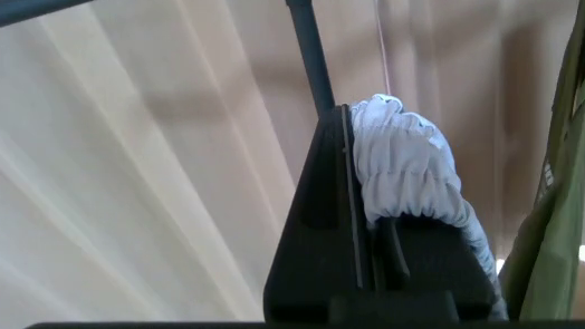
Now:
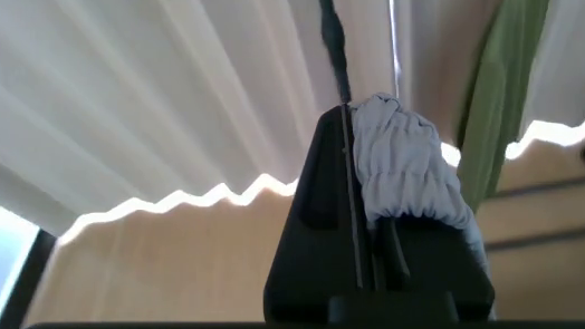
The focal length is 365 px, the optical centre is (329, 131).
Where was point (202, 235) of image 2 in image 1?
out of view
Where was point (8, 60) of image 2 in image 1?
out of view
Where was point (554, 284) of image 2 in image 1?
out of view
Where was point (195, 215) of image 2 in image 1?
out of view
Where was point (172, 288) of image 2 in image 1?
out of view
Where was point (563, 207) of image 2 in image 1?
out of view
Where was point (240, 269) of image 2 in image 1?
out of view
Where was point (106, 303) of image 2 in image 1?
out of view
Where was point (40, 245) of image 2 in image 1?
out of view
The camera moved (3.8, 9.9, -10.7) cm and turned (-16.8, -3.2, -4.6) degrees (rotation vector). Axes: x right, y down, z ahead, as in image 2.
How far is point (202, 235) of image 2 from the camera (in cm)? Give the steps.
In image 1: out of view, so can't triangulate
Estimated depth ~ 122.6 cm
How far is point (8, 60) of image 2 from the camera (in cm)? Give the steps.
In image 1: out of view, so can't triangulate
Estimated depth ~ 69.9 cm
